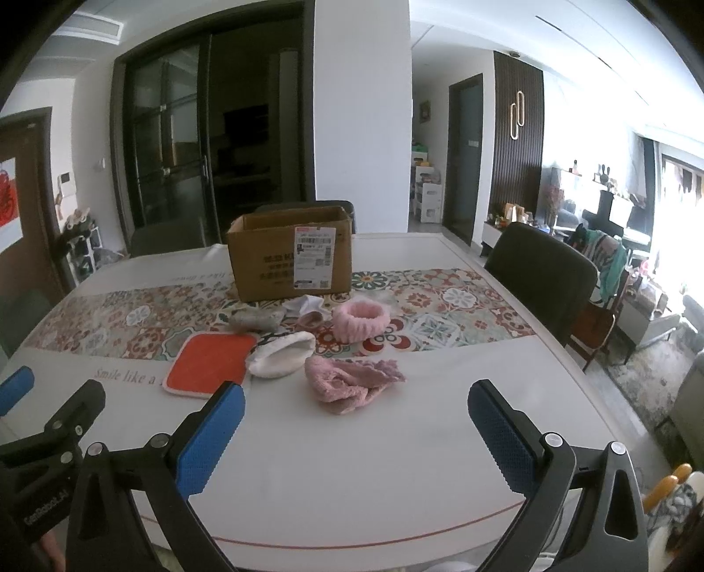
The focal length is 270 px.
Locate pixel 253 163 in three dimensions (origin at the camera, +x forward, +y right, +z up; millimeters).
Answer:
(1583, -705, 951)

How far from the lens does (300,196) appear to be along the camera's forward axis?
5.548 feet

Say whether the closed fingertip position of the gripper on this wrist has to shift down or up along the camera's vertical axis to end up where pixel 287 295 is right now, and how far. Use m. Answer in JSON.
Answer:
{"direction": "up", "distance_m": 0.051}

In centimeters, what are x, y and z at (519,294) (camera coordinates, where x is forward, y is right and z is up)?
(57.9, 40.0, 2.1)

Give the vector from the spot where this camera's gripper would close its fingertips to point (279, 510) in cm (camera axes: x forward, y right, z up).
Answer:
(7.4, -7.7, -17.0)

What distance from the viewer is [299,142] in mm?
1507

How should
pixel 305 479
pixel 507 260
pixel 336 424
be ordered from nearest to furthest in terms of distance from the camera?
pixel 305 479 → pixel 336 424 → pixel 507 260

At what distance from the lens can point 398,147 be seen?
1468 millimetres

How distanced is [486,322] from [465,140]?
132.86 inches

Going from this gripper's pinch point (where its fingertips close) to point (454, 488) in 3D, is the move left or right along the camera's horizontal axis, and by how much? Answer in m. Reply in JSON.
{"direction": "right", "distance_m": 0.101}

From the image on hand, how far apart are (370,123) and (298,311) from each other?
1.42 metres

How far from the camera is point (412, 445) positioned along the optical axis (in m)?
0.27

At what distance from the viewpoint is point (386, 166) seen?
152.9 cm

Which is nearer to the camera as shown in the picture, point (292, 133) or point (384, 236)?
point (384, 236)

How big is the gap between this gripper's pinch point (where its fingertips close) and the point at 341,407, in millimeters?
198

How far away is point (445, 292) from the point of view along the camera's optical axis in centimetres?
56.4

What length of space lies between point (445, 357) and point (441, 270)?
31.5 centimetres

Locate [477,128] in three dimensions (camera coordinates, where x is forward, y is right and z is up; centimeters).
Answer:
(245.6, 140.7, 202.9)

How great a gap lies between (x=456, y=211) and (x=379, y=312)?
11.549 ft

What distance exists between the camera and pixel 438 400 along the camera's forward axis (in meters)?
0.33

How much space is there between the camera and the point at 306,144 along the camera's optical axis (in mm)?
1403

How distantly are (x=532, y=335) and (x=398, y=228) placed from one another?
1440 mm

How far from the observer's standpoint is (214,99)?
4.098 ft

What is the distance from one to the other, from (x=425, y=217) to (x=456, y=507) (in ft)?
12.78

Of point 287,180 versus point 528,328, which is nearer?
point 528,328

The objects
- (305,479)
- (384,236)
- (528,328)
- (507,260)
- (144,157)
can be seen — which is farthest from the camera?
(144,157)

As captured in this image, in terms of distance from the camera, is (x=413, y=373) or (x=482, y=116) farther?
(x=482, y=116)
